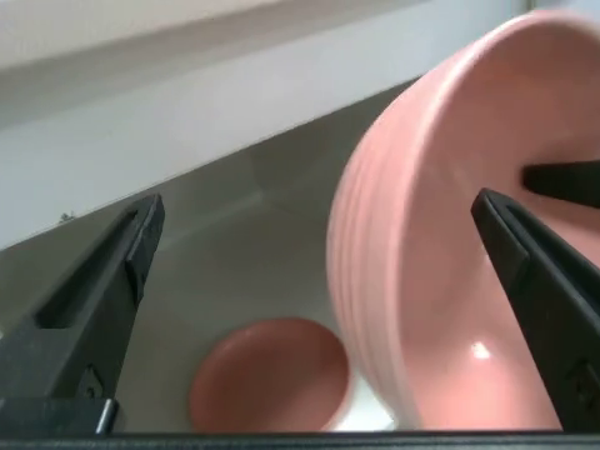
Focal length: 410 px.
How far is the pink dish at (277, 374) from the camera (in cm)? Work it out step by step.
True size ≈ 16.4 cm
Endpoints: (193, 376), (348, 373)
Size in the image = √((348 - 193)² + (376 - 373)²) = 155 px
Distance from the camera = focal length × true size / size in the image = 410 × 16.4 / 155 = 43.4 cm
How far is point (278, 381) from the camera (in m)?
0.423
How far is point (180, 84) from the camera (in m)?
0.173
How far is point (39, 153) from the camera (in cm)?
15.2
